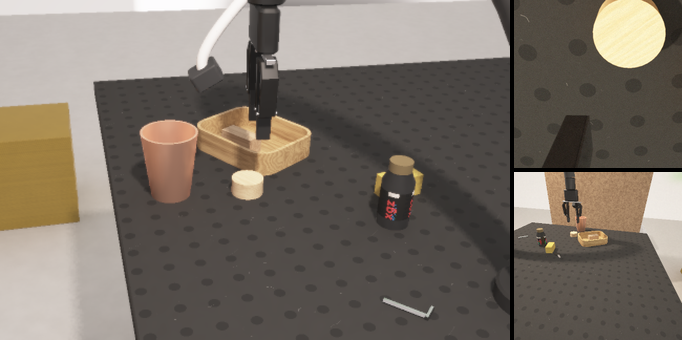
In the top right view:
1. Work out how far the spot at pixel x=663, y=82 is from the camera's viewpoint. Use inches. No need to be exact.
7
2. Give the depth of the cylinder @ x=628, y=29 relative to the camera. Use inches. No need to be exact.
6
3. camera to the spot at pixel x=600, y=58 distance pls
Use inches. No need to be exact.
7
4. Depth of the spot at pixel x=647, y=7 from the viewer? Use inches. No need to be exact.
5
